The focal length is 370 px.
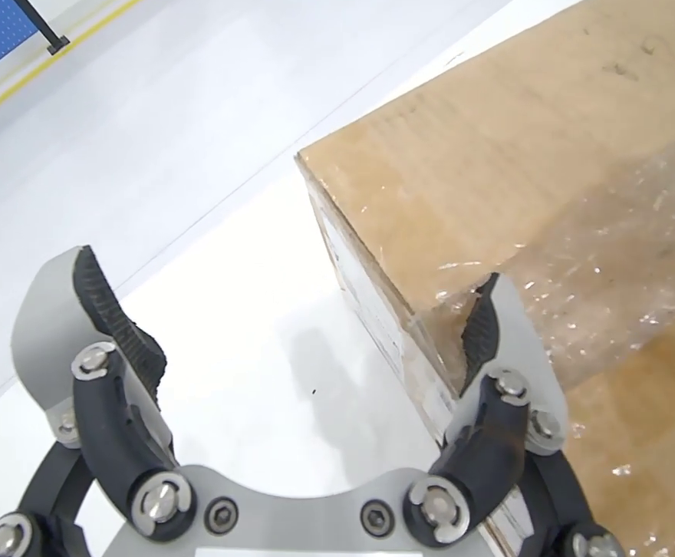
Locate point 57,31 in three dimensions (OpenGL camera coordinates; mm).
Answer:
(-1691, 1500, -1898)

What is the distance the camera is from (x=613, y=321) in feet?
0.42

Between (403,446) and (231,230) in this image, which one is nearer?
(403,446)

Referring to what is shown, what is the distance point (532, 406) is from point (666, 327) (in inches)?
3.18

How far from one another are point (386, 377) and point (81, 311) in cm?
24.1

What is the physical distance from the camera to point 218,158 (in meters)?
1.30

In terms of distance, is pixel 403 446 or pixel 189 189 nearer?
pixel 403 446

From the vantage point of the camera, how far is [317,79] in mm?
1380

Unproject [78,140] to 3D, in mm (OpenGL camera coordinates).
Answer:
(-1181, 629, -1502)

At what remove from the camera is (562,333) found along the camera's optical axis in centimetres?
13.0

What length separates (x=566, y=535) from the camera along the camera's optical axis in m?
0.07

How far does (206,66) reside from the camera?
1543 mm

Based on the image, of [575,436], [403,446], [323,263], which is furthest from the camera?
[323,263]

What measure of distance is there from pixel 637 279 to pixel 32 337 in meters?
0.18

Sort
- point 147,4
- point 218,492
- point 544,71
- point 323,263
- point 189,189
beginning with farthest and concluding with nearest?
point 147,4 > point 189,189 > point 323,263 > point 544,71 > point 218,492

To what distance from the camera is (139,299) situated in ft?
1.11

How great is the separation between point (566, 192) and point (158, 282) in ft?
1.08

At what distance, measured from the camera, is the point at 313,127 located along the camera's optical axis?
4.205ft

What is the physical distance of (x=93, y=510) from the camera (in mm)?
266

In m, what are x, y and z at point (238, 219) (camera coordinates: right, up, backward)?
(-0.098, 0.058, -0.355)

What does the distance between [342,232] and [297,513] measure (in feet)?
0.38

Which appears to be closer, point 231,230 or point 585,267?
point 585,267

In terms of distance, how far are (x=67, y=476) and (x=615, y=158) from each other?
7.89 inches
